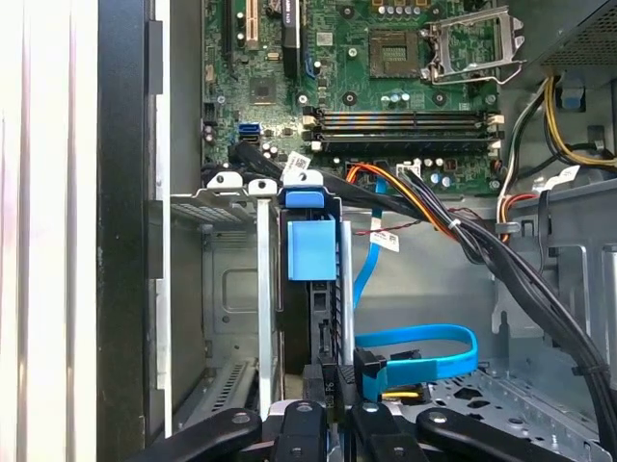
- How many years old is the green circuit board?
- I can't tell the board's age from the picture.
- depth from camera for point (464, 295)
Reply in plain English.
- Looking through the camera, point (464, 295) is about 32.8 centimeters away.
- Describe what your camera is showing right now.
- It shows the inside of an open metal computer case, with a circuit board at the top, bundled wires on the right, and black gripper parts at the bottom edge.
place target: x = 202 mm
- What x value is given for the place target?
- The place target's x value is 202 mm.
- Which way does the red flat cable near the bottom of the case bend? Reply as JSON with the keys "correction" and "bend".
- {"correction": "the flat cable is blue, not red", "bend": "it loops round to the right and back to the left"}
